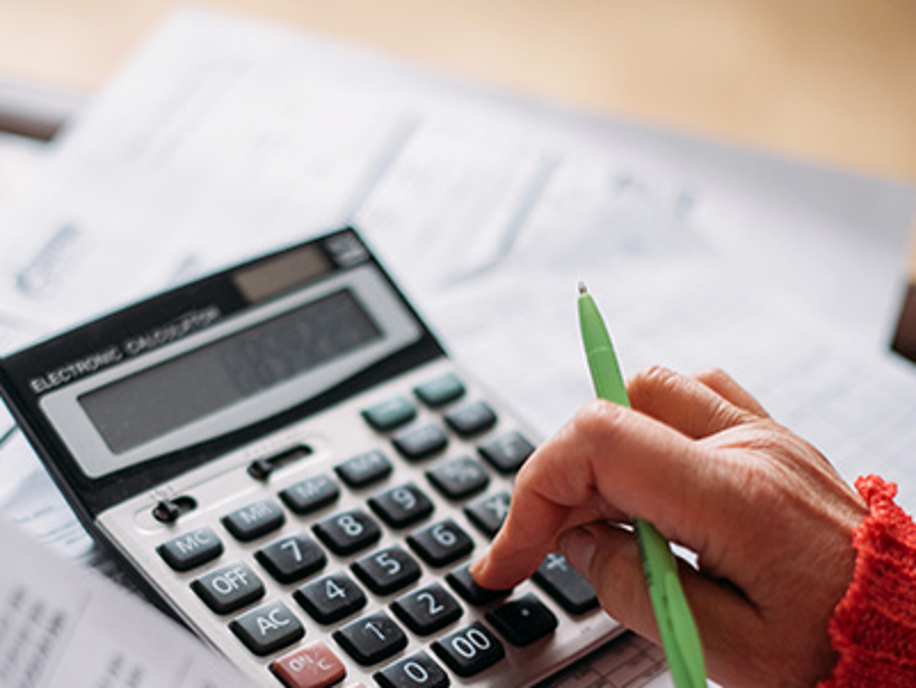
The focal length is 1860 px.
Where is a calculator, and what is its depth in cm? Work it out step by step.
Position in the image: (304, 490)
Opposite edges: (94, 321), (547, 677)
Size in the image = √((547 − 94)² + (677 − 321)²) = 576 px
True size ≈ 17.5 cm
Depth = focal length × true size / size in the image = 1860 × 17.5 / 576 = 56.5 cm
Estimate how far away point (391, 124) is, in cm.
78.7
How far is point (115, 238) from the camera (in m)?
0.704
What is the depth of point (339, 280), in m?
0.619
